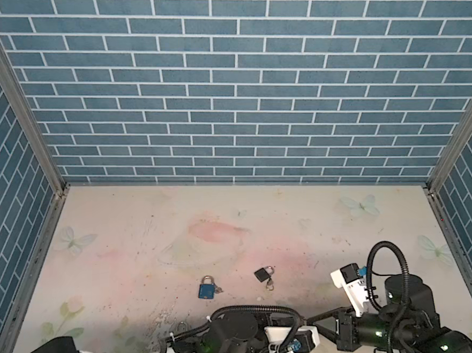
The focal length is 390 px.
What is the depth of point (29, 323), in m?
0.946
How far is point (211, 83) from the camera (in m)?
1.002
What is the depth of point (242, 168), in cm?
123.2
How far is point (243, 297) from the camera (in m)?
0.987
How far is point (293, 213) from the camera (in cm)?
117.4
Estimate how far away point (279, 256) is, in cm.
107.7
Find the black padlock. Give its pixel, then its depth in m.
(262, 274), 1.026 m
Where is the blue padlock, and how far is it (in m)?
(206, 289), 0.993 m
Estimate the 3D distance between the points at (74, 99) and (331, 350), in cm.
90.0
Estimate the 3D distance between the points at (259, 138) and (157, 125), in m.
0.290
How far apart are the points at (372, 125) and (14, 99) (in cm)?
95.5
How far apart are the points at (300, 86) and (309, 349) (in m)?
0.673
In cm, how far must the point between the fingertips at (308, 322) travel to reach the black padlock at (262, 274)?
28.3
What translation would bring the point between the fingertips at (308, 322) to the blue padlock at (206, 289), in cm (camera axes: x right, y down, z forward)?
-21.1, -2.1, 23.6
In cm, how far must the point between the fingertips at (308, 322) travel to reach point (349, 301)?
10.2
